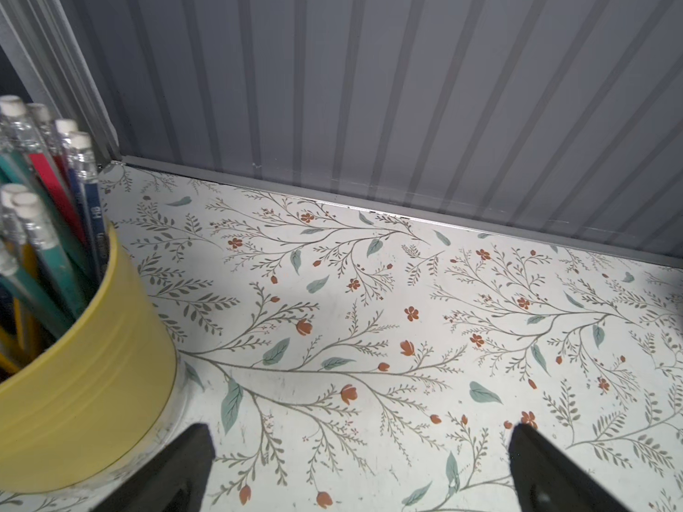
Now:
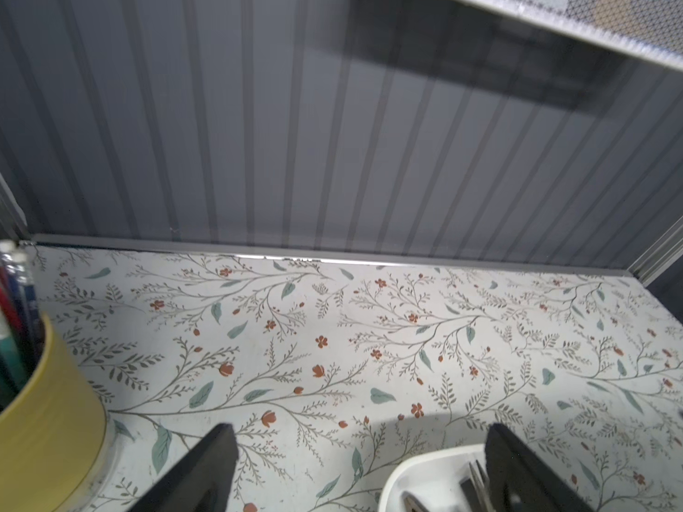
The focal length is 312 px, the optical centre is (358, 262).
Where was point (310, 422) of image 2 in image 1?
[397, 408]
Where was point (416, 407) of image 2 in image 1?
[528, 416]
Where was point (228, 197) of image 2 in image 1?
[318, 131]
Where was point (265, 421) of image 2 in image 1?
[345, 396]
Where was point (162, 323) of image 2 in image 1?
[239, 264]
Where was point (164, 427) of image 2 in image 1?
[235, 380]
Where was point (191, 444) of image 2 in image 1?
[262, 406]
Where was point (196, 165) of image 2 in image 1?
[288, 87]
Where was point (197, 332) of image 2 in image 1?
[274, 280]
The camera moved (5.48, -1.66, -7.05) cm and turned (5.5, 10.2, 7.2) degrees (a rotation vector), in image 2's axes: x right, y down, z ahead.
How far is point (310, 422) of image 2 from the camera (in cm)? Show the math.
Same point in image 1: (397, 408)
Lens distortion: small, but non-square pixels can throw off triangulation
Depth by eye ≈ 34.0 cm
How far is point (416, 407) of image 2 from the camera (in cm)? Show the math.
Same point in image 1: (528, 416)
Lens distortion: small, but non-square pixels can throw off triangulation
Depth by eye ≈ 37.8 cm
